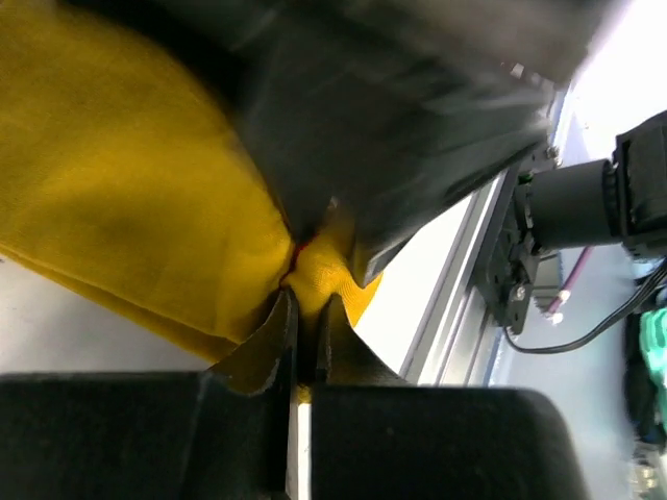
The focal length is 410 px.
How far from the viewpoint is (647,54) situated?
456 millimetres

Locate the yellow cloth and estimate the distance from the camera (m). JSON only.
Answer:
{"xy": [126, 186], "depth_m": 0.118}

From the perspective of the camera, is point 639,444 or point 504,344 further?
point 639,444

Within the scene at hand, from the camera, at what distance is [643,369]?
0.538m

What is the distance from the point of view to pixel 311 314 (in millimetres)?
121

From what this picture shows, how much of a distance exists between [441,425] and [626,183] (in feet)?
1.001

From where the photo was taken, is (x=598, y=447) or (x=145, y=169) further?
(x=598, y=447)

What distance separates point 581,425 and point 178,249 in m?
0.447

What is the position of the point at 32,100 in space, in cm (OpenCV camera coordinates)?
(-7.7, -3.9, 10.4)

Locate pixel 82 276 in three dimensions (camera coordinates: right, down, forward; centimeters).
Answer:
(-6.7, 0.6, 10.8)

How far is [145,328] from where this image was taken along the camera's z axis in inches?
4.79

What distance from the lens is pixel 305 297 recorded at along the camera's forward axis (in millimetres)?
134

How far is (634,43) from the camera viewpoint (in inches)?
17.89

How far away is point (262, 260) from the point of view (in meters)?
0.141

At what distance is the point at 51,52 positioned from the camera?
108mm

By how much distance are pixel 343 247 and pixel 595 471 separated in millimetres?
459

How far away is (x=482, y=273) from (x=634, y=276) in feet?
1.904

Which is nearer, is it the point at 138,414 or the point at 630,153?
the point at 138,414
